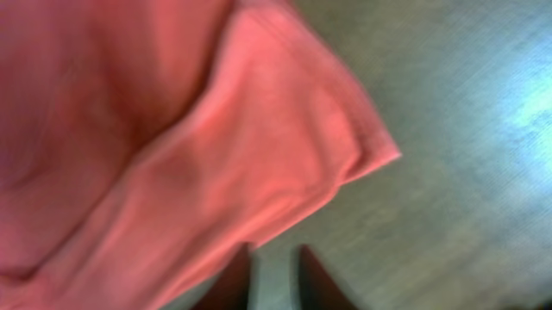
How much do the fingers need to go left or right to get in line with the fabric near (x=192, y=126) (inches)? 2.8 inches to the left
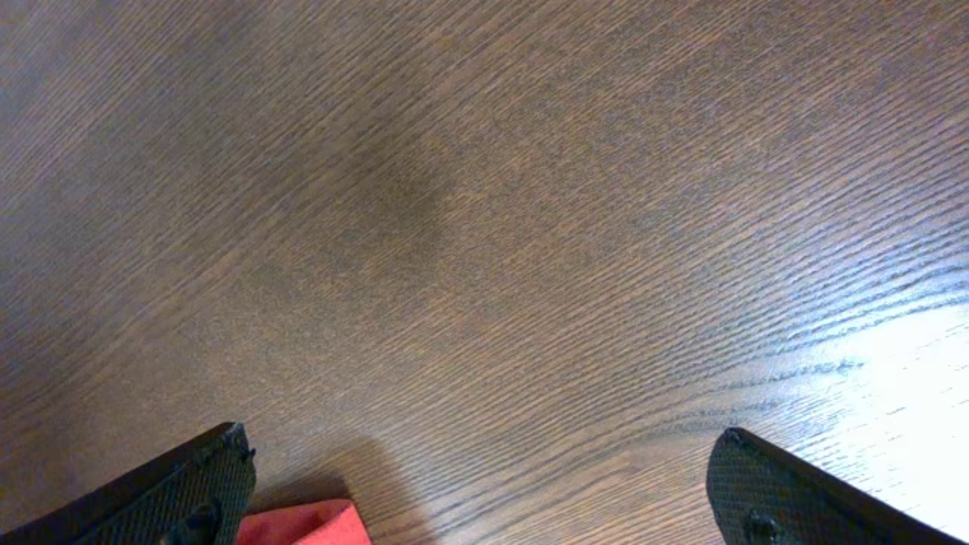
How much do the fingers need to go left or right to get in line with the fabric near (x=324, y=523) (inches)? 3.0 inches to the left
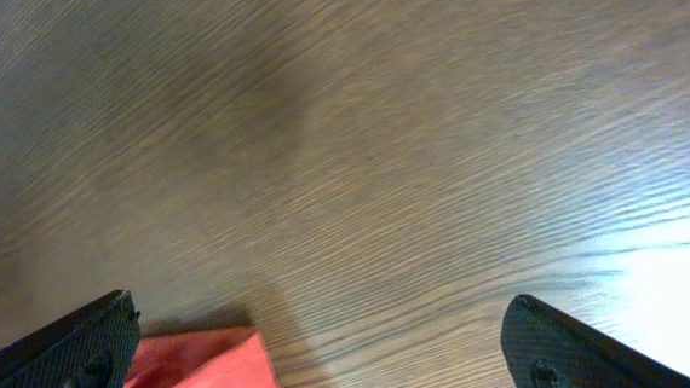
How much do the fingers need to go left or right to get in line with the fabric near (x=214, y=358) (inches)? 2.6 inches to the left
